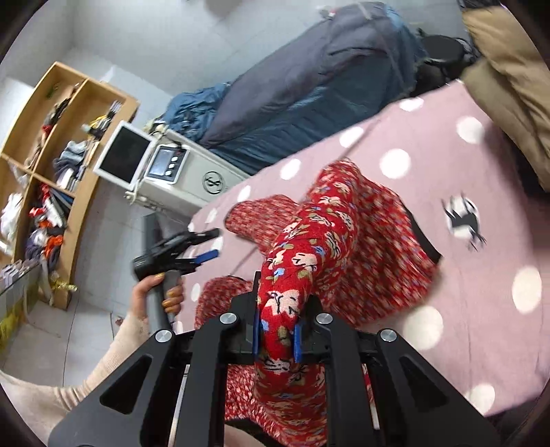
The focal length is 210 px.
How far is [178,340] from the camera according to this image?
0.230ft

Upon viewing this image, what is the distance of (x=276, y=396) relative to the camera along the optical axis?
89 millimetres

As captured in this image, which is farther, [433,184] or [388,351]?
[433,184]

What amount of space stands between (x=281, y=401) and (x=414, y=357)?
3.07 inches

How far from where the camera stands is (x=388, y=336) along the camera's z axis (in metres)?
0.066

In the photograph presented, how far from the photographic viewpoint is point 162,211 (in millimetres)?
1274

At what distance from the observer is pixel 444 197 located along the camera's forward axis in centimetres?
28.9

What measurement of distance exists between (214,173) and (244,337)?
133.6 centimetres

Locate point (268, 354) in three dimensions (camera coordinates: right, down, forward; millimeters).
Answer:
(-2, 54, 82)

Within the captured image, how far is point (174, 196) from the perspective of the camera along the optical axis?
1.109m

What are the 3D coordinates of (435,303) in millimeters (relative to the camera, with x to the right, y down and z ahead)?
(264, 119, 252)

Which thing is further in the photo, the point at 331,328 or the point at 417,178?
the point at 417,178

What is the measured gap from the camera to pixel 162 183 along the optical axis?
1.045m

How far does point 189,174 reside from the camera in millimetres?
1160

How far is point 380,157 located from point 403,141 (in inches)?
2.81

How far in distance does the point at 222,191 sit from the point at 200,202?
0.187 meters

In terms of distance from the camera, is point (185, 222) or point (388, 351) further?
point (185, 222)

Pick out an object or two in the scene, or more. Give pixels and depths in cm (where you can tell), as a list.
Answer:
- bed cover (481, 275)
- tan padded coat (509, 79)
- garment (344, 240)
- cream sleeve (106, 360)
- screen (165, 165): 107.7 cm
